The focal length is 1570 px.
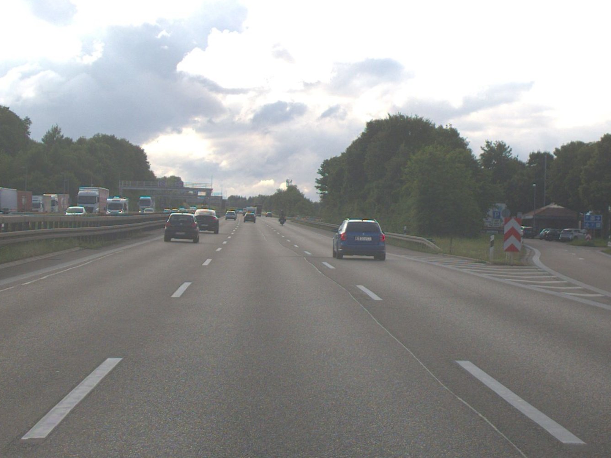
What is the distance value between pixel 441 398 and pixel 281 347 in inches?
198

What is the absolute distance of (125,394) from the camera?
1294cm

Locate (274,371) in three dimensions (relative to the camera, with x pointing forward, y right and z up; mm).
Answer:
(15217, -300, -1372)

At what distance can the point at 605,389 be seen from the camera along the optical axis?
46.4ft

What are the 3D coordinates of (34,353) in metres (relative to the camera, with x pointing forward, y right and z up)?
(16.60, -2.87, -1.32)

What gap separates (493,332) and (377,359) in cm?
461

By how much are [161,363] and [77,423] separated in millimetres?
4412

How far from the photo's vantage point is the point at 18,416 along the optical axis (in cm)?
1160

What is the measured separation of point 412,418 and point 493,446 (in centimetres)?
154

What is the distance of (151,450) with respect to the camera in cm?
1013

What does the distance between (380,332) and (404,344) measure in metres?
1.71

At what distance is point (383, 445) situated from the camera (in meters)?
10.4

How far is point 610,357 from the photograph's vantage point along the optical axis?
17.3 metres

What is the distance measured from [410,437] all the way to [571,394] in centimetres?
308

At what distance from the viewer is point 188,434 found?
10716 mm

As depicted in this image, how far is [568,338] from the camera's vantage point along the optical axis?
19646 millimetres

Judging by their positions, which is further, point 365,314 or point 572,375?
point 365,314

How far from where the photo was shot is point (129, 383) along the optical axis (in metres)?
13.9

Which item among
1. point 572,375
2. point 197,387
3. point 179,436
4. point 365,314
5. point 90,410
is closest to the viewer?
point 179,436

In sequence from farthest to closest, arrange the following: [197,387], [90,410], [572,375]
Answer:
[572,375] > [197,387] > [90,410]

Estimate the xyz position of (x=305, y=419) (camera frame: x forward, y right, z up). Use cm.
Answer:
(1164, 0, -141)

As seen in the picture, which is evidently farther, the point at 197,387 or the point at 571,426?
the point at 197,387

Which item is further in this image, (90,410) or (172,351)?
(172,351)
